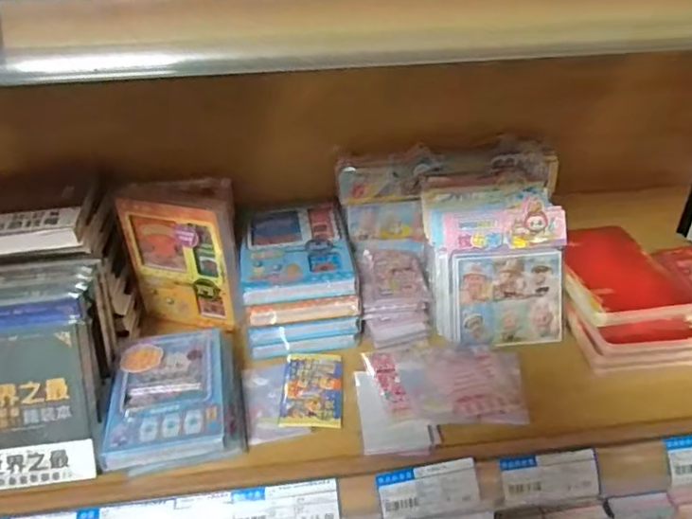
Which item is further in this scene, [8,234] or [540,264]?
[540,264]

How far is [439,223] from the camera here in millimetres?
552

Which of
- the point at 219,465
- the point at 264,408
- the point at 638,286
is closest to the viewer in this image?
the point at 219,465

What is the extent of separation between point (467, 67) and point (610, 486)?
52.6 cm

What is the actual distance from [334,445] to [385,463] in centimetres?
4.7

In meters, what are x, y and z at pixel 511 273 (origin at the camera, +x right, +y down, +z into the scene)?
(0.161, 0.013, 0.549)

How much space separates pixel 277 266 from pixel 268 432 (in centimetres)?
14.9

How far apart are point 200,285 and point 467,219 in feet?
0.883

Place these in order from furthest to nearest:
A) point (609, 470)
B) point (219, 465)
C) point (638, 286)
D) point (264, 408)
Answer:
1. point (609, 470)
2. point (638, 286)
3. point (264, 408)
4. point (219, 465)

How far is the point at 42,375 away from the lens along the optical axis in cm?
43.3

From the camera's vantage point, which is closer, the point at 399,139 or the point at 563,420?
the point at 563,420

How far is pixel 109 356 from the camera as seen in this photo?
49.3 cm

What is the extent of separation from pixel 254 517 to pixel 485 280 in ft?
0.967

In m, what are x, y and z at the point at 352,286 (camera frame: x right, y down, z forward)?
(0.006, 0.025, 0.523)

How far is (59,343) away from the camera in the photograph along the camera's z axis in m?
0.427

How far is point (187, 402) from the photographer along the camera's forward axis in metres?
0.460

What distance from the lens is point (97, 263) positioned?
490 mm

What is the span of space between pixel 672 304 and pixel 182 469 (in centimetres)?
46.3

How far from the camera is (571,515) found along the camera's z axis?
66.0 centimetres

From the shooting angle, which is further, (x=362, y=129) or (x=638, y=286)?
(x=362, y=129)

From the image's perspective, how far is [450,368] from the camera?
517mm

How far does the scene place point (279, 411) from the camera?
1.642 ft

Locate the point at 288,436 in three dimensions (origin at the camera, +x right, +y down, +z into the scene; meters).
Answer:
(-0.049, 0.149, 0.477)
